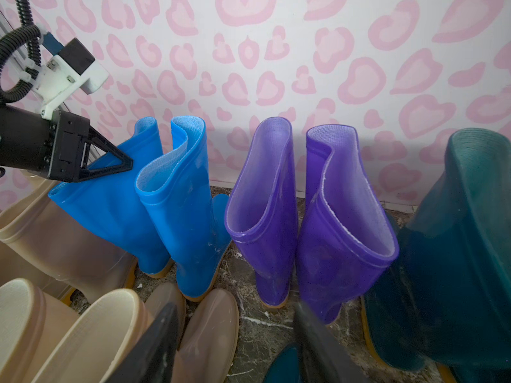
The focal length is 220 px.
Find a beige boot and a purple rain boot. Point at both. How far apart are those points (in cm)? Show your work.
Beige boot: at (38, 229), depth ≈ 27.8 cm
Purple rain boot: at (260, 211), depth ≈ 19.2 cm
Gap in the image plane ≈ 27.9 cm
Depth gap = 27.8 - 19.2 = 8.6 cm
Distance = sqrt(gap in the image plane^2 + depth gap^2) = sqrt(27.9^2 + 8.6^2) = 29.2 cm
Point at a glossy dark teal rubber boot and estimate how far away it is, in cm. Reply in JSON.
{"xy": [455, 301], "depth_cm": 15.8}
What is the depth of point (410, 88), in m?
0.35
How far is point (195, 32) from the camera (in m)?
0.40
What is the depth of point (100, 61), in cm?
51.0
